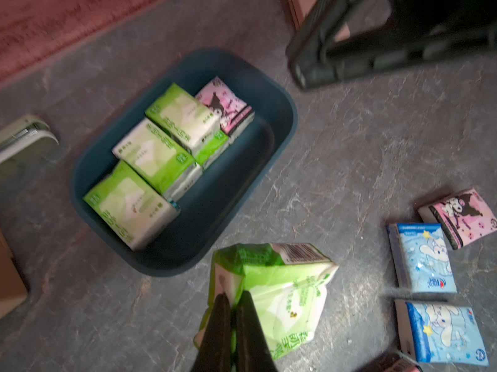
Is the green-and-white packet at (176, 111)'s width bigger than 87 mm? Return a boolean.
False
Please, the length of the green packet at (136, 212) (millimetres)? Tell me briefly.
About 75 mm.
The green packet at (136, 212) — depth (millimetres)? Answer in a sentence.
That's 207 mm.
